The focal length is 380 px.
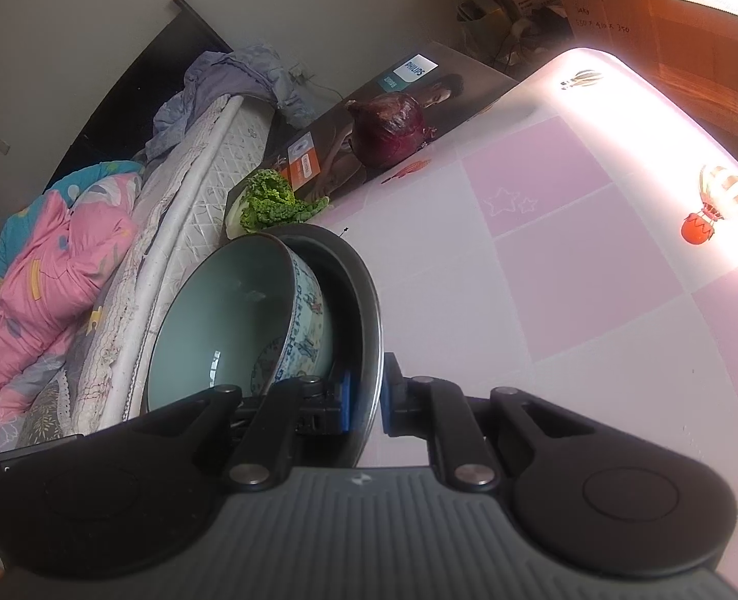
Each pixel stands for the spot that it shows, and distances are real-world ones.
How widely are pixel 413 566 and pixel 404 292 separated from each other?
245 millimetres

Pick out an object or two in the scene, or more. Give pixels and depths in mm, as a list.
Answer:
- bed (192, 205): 801 mm
- bowl (233, 307): 199 mm

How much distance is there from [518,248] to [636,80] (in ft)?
0.805

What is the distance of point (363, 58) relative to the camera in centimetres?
142.8

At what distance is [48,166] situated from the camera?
5.106 ft

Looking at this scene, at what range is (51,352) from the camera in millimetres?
670

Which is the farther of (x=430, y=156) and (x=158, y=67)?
(x=158, y=67)

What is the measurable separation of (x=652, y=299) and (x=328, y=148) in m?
0.552

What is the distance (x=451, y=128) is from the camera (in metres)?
0.437

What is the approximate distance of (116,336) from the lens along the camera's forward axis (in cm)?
52.8

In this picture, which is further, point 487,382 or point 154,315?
point 154,315

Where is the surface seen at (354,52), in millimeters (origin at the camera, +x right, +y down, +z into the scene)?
(-57, -1056, 1405)

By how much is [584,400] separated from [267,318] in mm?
172

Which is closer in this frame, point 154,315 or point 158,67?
point 154,315

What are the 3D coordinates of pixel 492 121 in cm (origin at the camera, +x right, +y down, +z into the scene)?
(12.3, -17.4, 33.7)

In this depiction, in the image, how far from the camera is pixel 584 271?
0.672 ft

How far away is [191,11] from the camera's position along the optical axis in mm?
1130

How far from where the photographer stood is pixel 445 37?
1363 mm
